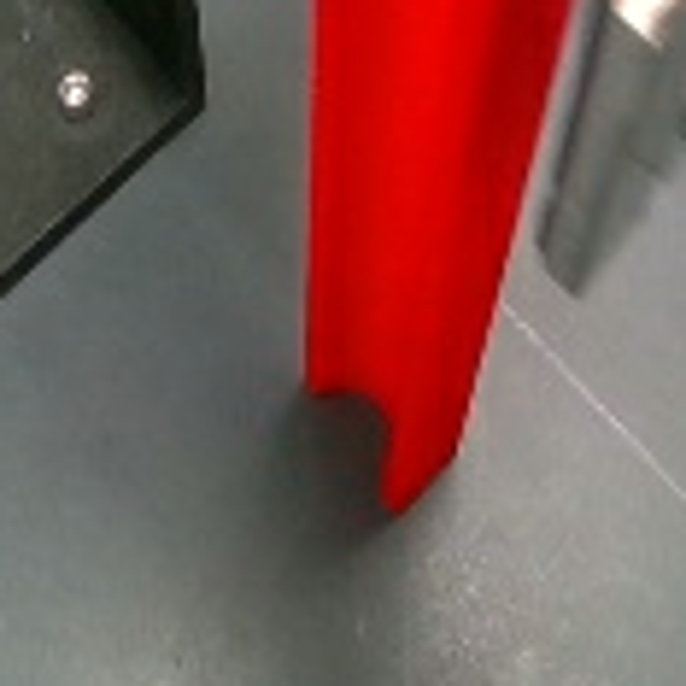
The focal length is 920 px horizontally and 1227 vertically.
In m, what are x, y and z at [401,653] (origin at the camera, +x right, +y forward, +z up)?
(0.014, 0.222, -0.054)

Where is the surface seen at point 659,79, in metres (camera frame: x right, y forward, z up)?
(0.037, 0.107, 0.023)

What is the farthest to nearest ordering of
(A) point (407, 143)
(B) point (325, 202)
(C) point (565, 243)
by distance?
(B) point (325, 202) > (A) point (407, 143) > (C) point (565, 243)

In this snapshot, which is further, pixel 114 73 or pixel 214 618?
pixel 114 73

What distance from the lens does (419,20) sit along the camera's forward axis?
151mm

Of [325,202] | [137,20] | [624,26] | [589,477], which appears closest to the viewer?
[624,26]

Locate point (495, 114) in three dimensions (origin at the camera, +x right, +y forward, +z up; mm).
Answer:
(23, 138, 26)

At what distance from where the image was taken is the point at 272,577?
228 millimetres

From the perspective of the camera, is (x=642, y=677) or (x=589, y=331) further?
(x=589, y=331)

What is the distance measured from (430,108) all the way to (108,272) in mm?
129

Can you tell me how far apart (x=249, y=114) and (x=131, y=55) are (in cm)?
3.9

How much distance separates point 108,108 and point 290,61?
5.9 cm

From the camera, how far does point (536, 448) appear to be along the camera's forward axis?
0.243m

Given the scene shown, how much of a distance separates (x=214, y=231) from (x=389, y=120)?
0.345 ft

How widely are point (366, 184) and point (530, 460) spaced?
8.5cm

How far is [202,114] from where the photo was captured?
0.921 feet

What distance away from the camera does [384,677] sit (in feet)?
0.723

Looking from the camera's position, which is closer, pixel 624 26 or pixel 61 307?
pixel 624 26

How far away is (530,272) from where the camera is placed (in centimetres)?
26.3

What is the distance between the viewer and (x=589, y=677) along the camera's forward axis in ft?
0.727

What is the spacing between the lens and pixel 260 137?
0.911 ft

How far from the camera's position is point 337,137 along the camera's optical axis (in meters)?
0.177
